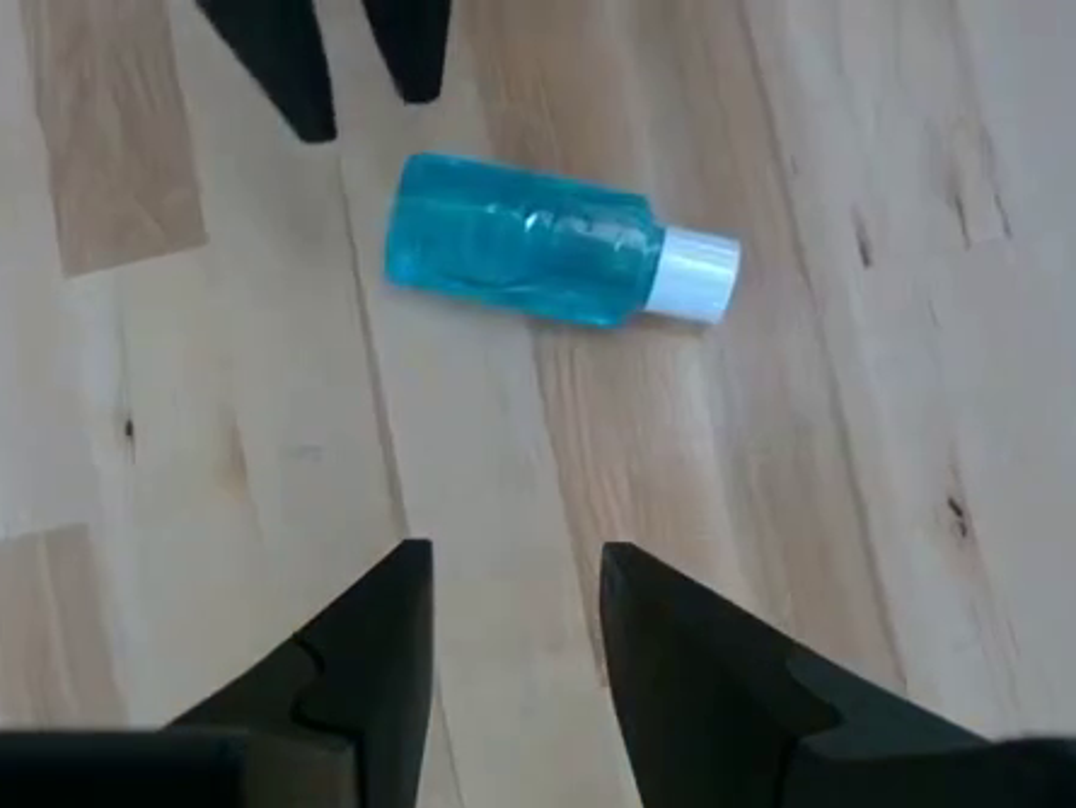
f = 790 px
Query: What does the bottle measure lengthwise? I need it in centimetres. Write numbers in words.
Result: nine centimetres
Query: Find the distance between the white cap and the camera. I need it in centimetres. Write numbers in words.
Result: twenty centimetres
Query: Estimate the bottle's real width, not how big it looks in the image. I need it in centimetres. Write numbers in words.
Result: three centimetres
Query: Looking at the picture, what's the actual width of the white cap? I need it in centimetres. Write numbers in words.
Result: two centimetres
